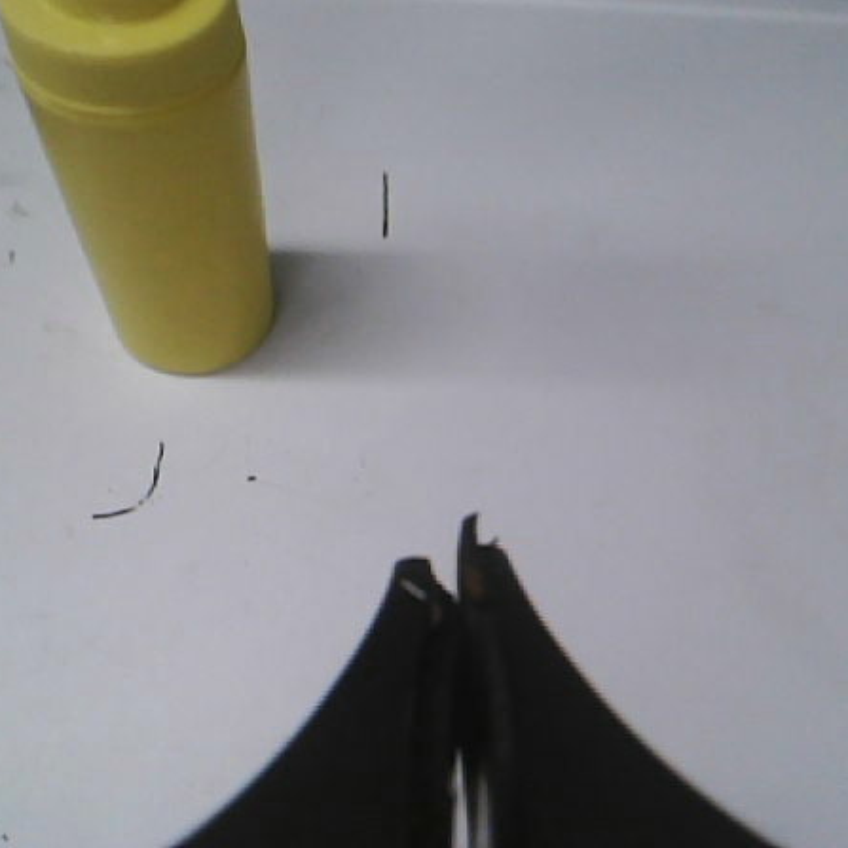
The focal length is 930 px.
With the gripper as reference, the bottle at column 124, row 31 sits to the left.
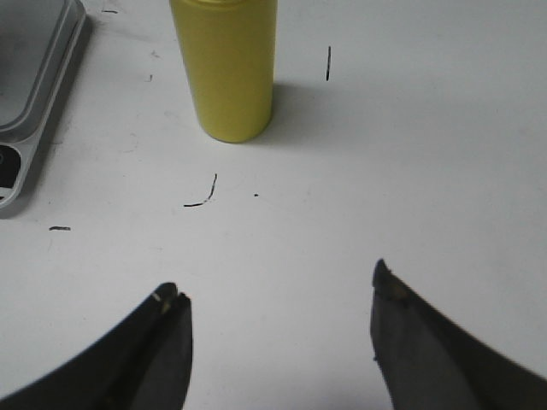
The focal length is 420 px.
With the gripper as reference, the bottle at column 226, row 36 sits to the left.
